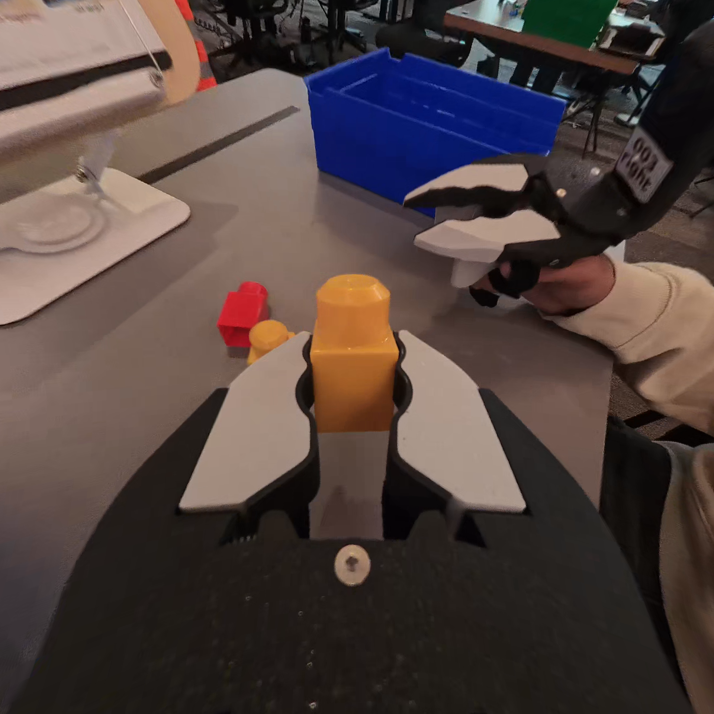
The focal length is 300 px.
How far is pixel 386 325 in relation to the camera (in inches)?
4.35

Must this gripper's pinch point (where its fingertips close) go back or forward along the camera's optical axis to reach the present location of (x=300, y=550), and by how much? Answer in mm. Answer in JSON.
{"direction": "back", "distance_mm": 92}

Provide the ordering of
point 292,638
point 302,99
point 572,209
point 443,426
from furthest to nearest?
point 302,99 > point 572,209 > point 443,426 > point 292,638

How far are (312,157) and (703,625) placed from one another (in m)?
0.711

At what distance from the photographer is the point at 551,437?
0.251m

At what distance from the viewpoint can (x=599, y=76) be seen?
48.46 inches

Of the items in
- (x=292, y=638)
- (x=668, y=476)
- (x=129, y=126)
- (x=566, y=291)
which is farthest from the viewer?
(x=129, y=126)

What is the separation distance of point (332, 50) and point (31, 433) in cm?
360.5

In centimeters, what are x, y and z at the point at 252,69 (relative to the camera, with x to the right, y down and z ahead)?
(-88.7, -244.6, 254.8)

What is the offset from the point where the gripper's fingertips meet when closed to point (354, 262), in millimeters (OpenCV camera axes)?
(-2, -100, 203)

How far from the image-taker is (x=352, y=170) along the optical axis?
0.417 meters

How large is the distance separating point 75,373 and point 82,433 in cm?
5.7

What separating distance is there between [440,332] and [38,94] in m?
0.355

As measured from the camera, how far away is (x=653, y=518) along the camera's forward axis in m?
0.357

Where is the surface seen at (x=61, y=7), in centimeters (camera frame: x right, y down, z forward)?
(-20.9, -24.6, 21.2)

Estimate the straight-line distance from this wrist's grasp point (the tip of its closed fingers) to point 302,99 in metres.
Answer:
0.663

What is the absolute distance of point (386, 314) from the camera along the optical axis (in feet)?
0.355

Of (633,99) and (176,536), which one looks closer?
(176,536)

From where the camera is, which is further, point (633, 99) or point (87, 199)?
point (633, 99)

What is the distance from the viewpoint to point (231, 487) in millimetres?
65

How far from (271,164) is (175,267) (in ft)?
0.790

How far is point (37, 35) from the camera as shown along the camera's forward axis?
8.04 inches

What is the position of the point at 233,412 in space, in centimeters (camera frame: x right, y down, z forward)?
(-3.5, 1.6, 8.4)

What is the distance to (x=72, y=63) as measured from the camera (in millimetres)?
219

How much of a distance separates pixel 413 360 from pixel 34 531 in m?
0.256

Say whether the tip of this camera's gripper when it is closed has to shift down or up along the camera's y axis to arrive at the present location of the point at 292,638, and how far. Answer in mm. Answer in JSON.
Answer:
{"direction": "down", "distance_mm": 48}

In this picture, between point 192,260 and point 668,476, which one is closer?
point 192,260
